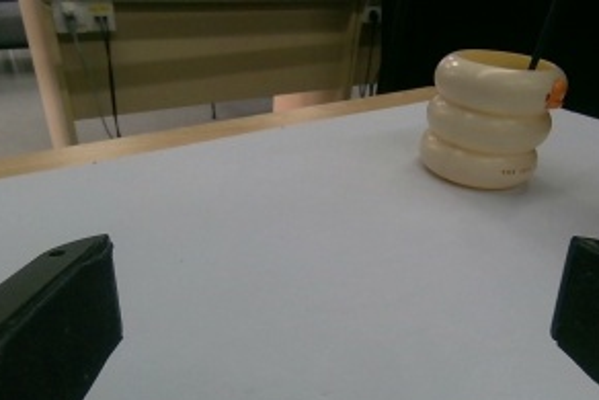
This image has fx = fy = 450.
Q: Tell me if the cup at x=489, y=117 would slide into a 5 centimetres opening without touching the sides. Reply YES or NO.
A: NO
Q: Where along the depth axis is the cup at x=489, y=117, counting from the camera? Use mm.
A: About 355 millimetres
